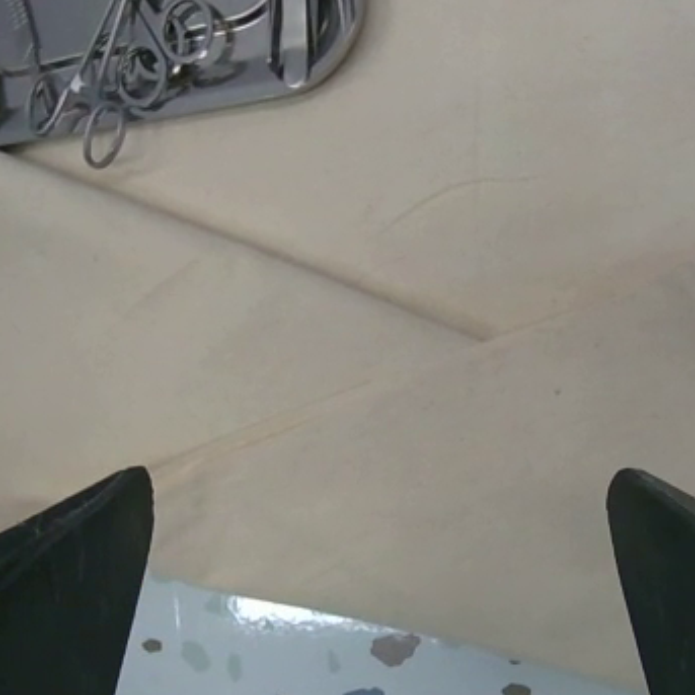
Question: Check the distance from my fingertips to the cloth at [610, 98]. [centimeters]
Answer: roughly 18.2 cm

